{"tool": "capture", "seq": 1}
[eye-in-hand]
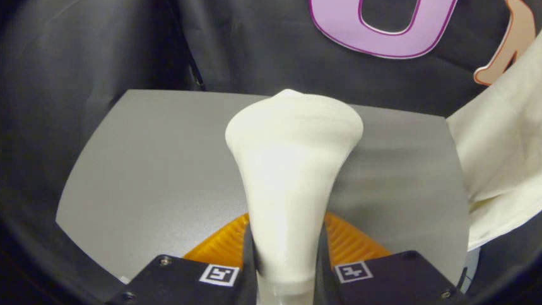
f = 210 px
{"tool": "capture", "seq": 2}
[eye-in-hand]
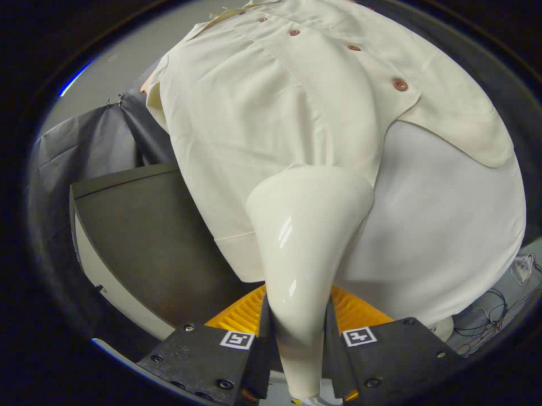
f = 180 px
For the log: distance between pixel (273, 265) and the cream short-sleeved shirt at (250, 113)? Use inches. 6.2
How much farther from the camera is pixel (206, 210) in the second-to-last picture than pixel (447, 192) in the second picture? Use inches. 3.1
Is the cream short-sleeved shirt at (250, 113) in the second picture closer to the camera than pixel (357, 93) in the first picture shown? yes
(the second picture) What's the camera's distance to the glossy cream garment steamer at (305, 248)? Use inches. 4.3
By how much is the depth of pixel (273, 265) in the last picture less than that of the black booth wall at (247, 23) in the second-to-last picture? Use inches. 9.7
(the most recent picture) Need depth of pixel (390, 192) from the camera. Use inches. 5.2
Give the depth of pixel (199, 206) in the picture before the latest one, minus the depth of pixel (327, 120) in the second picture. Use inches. 1.8
